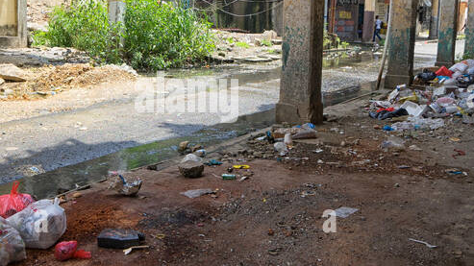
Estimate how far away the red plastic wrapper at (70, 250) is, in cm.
298.6
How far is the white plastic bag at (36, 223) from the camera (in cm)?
307.8
